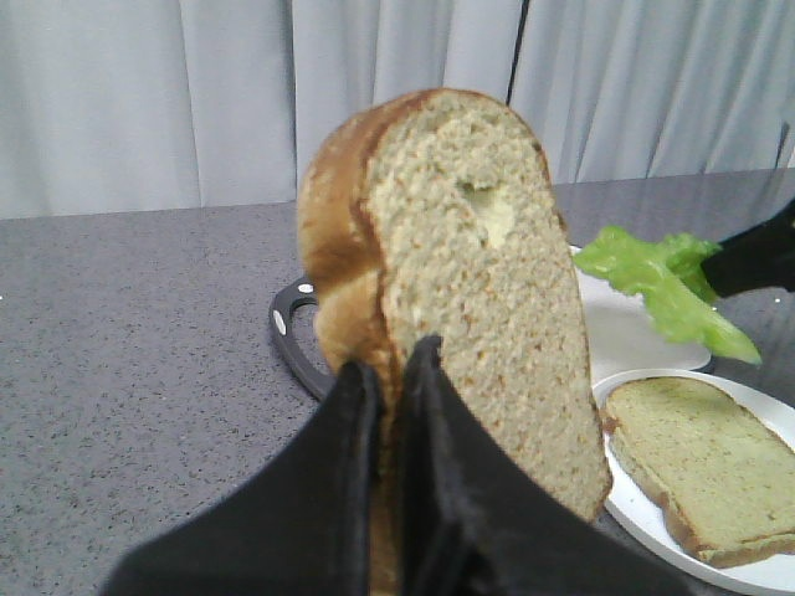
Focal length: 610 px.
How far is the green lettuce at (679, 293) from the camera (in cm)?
44.3
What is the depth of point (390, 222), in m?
0.123
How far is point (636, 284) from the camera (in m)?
0.450
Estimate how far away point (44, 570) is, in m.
0.316
